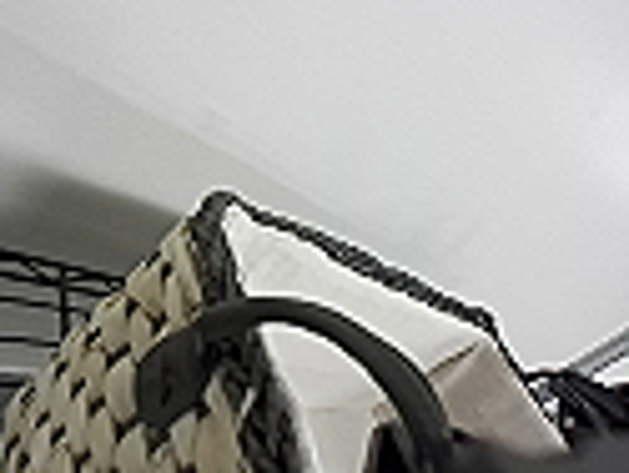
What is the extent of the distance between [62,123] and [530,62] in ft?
1.412

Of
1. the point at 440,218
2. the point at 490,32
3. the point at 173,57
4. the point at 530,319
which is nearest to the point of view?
the point at 173,57

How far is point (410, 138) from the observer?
0.471 meters

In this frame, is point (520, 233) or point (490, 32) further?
point (520, 233)

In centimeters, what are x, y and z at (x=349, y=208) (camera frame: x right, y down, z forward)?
(4.1, -3.1, 51.7)

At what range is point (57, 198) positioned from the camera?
37.4cm

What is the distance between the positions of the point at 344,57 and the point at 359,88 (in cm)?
3.4

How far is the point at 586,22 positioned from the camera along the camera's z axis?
44.4cm

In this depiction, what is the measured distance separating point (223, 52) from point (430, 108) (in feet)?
0.703

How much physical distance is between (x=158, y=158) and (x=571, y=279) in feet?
2.903

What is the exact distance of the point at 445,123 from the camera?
0.474 metres

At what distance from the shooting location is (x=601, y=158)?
2.072 feet

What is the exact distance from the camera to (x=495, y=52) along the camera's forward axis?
0.431 metres

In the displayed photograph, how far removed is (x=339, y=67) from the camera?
1.255 ft

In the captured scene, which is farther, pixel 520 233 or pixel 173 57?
pixel 520 233

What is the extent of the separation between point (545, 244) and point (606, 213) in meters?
0.116

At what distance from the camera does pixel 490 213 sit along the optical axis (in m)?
0.633

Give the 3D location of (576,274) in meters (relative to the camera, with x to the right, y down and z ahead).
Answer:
(0.548, 0.079, 0.925)

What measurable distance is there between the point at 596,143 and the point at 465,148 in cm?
22.5

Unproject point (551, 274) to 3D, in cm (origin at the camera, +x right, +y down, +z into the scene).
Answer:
(46.8, 7.5, 87.6)

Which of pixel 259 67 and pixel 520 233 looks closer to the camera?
pixel 259 67

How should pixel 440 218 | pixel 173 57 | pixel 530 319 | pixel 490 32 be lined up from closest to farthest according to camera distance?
pixel 173 57
pixel 490 32
pixel 440 218
pixel 530 319

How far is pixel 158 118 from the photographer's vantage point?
1.172ft
